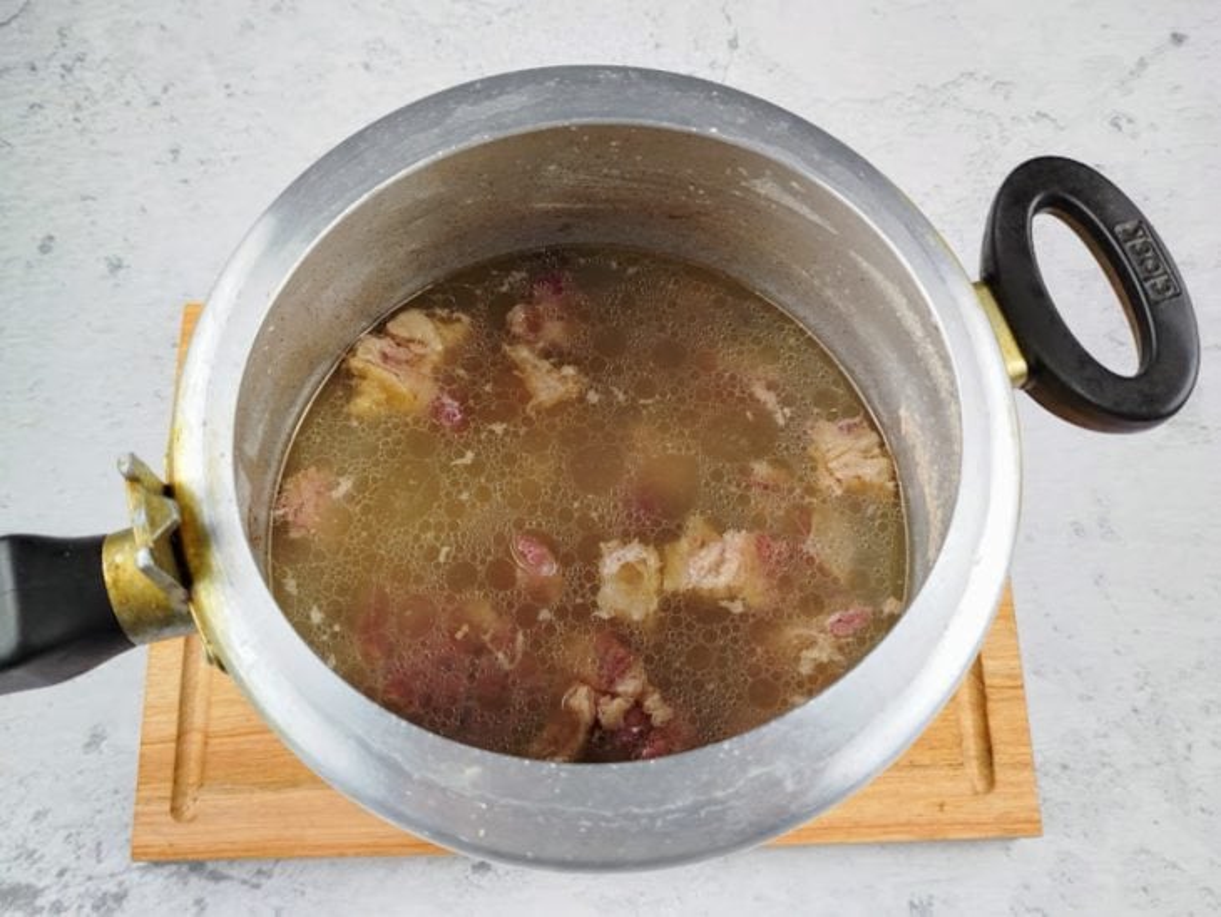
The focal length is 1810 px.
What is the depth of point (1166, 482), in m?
0.748
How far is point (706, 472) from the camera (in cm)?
59.8
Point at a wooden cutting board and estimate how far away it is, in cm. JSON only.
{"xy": [300, 814], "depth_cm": 63.5}
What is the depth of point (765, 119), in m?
0.550
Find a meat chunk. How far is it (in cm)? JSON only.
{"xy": [613, 710], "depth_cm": 56.0}
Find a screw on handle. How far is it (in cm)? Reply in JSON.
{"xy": [1128, 276], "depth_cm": 55.8}
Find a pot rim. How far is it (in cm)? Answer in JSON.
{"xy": [579, 790], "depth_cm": 48.5}
